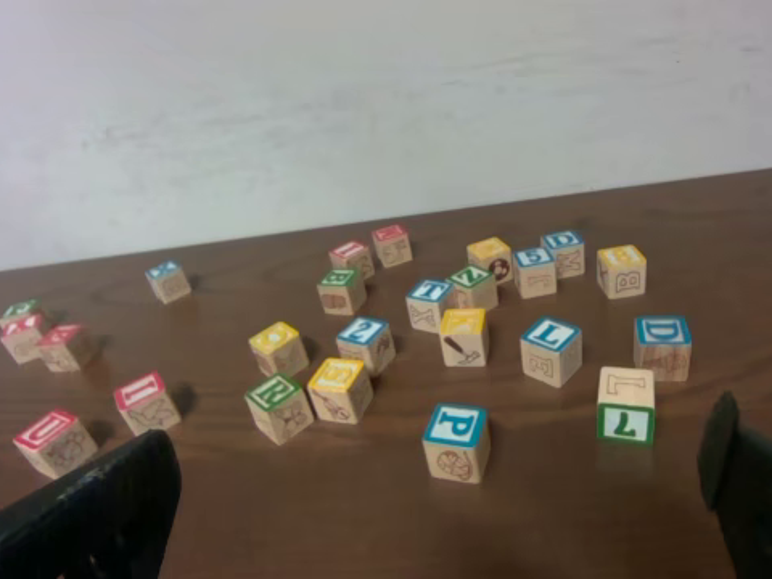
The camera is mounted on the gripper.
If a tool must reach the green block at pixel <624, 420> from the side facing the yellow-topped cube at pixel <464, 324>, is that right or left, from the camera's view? Left.
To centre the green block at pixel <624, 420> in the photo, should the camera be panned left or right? Right.
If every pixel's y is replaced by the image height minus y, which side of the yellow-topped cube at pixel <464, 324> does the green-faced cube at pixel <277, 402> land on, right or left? Left.
